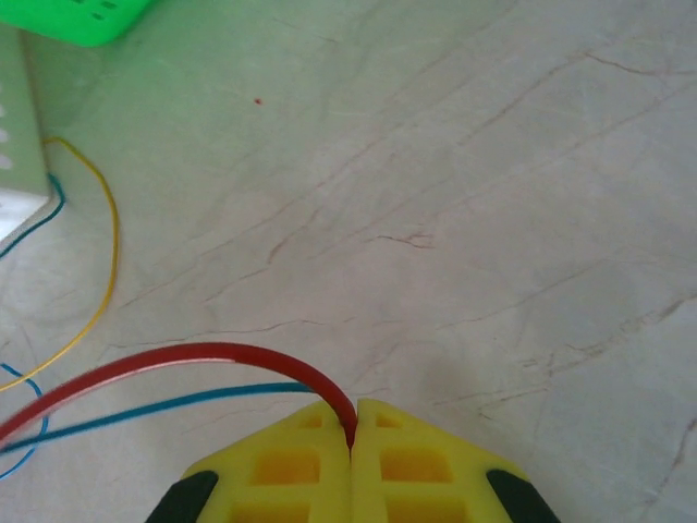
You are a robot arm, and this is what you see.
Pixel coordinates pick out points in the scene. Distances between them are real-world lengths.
**Question:** How much is the distance from point (252, 197) to point (284, 226)?
**Answer:** approximately 0.019 m

**Question:** How far into the scene is point (127, 108), counting from the camera?
**Answer:** approximately 0.193 m

**Question:** How much distance separates the camera from point (252, 197)?
**Answer:** approximately 0.157 m

**Question:** Which one is farther, camera-wise: point (490, 393) or point (181, 252)?
**Answer:** point (181, 252)

**Question:** Tell me whether point (558, 123) is closer to the camera than point (284, 226).
**Answer:** yes

**Question:** What is the distance between point (490, 393) and point (181, 252), measured point to point?
**Answer:** approximately 0.125 m

**Question:** How far off is point (307, 167) from whoever took this picture?
**Answer:** approximately 0.147 m

